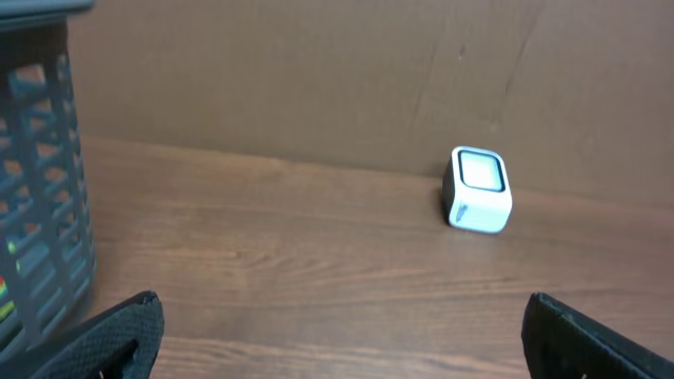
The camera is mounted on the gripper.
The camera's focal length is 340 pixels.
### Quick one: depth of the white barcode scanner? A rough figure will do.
Roughly 0.53 m.

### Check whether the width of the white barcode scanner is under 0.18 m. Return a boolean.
True

